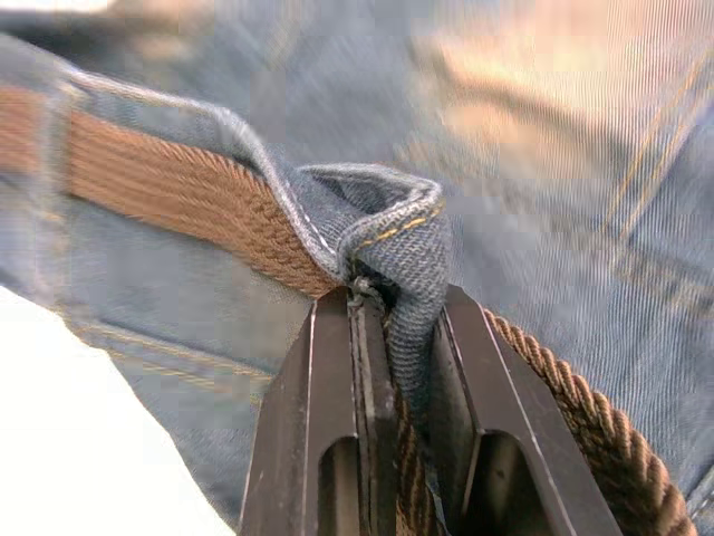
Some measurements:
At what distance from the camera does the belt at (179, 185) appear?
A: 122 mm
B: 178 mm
A

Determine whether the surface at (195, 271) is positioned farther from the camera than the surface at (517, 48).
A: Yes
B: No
B

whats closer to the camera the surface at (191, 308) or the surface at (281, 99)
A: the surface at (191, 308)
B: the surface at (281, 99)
A

